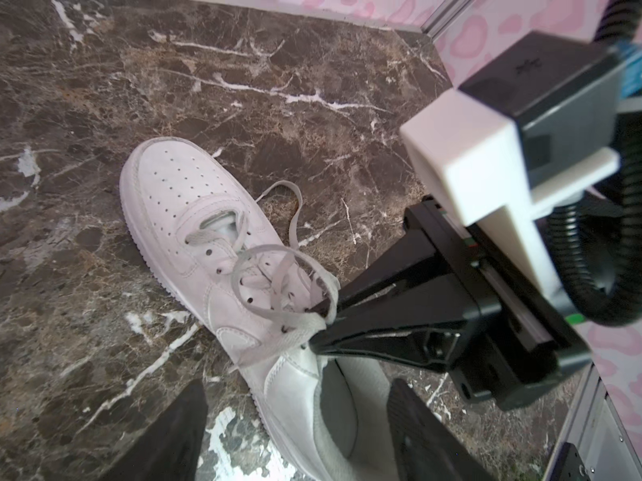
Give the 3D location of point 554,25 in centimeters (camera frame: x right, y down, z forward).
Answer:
(40.2, -34.9, 51.2)

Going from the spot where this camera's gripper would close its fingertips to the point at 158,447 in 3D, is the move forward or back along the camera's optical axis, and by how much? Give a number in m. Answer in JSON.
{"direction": "back", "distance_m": 0.032}

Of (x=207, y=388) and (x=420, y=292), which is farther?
(x=207, y=388)

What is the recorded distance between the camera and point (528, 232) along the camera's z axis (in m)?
0.10

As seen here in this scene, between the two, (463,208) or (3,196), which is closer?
(463,208)

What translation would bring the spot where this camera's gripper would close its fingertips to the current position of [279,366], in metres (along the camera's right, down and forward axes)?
(-0.013, 0.013, 0.052)

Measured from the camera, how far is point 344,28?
0.43 metres

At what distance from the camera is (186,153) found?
190mm

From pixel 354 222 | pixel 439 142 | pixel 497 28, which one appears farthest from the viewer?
pixel 497 28

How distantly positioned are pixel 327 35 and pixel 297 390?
442 millimetres

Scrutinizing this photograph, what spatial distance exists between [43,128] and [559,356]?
330 mm

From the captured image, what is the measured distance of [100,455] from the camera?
0.533ft

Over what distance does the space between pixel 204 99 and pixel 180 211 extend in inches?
6.06

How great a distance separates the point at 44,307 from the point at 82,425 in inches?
3.03

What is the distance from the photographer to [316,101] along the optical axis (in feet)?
1.16

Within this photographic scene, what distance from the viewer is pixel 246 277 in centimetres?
16.5

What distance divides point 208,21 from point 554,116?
0.35 metres

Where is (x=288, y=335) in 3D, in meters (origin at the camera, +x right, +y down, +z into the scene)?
(-0.018, 0.048, 0.146)

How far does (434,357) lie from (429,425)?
8.6cm

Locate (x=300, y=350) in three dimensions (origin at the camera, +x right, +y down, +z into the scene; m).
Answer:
(-0.012, 0.056, 0.146)

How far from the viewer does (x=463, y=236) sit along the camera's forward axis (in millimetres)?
148

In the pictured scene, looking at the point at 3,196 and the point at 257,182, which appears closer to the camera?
the point at 3,196

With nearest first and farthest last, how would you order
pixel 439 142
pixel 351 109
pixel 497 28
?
1. pixel 439 142
2. pixel 351 109
3. pixel 497 28

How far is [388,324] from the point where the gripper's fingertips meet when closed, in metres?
0.06

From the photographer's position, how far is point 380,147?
15.92 inches

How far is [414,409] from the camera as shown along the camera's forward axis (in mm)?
79

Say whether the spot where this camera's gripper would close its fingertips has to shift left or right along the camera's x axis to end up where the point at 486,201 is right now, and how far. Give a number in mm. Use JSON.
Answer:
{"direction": "right", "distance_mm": 60}
